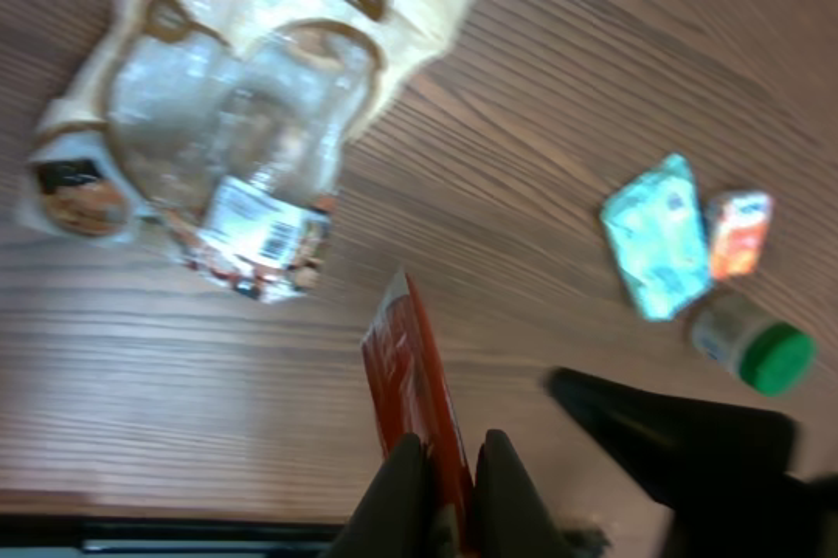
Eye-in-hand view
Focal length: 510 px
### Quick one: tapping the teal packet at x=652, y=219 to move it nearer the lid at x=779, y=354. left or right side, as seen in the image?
left

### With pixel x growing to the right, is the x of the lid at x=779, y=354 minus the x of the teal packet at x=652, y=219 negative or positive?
positive

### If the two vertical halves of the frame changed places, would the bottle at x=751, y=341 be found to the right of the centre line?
no

